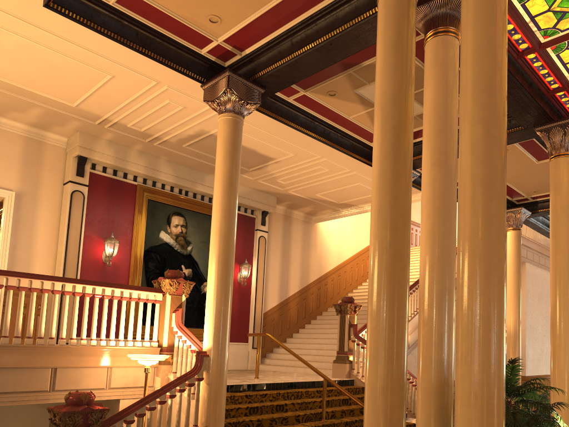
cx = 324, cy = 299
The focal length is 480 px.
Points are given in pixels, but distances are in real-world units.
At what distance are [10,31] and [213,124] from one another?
3.40 m

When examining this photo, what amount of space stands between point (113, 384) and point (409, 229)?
485 cm

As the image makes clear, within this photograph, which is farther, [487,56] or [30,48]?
[30,48]

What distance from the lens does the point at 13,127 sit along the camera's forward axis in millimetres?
9305

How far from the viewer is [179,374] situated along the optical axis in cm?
715

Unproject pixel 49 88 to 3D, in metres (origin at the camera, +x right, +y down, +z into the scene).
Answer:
(-4.60, -3.51, 8.03)

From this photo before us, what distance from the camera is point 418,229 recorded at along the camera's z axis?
20.1 meters

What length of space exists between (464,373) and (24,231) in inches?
365

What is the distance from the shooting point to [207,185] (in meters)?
11.8

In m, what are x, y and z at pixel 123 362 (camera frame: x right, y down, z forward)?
(-2.81, 0.89, 6.84)

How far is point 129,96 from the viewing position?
8212 mm

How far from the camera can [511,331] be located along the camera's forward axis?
40.2 ft

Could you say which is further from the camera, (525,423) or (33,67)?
(33,67)

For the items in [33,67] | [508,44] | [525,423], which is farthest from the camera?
[33,67]

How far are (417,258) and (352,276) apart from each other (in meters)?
2.76

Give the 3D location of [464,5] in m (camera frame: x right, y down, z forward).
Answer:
(1.07, -2.29, 3.77)

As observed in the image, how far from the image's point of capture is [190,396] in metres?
6.26

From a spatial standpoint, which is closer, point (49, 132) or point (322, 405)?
point (322, 405)

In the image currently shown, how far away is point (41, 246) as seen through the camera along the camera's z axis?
31.5 ft

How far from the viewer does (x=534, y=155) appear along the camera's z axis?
986cm

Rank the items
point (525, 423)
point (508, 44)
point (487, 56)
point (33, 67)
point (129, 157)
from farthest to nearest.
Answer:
1. point (129, 157)
2. point (33, 67)
3. point (508, 44)
4. point (525, 423)
5. point (487, 56)

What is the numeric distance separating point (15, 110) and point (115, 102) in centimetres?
205

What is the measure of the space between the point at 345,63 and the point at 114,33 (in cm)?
304
